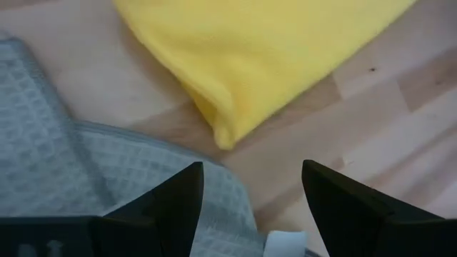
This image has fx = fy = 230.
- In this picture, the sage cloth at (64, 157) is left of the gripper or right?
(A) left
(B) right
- (A)
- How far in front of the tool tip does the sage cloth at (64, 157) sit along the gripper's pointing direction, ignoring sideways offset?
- 1 centimeter
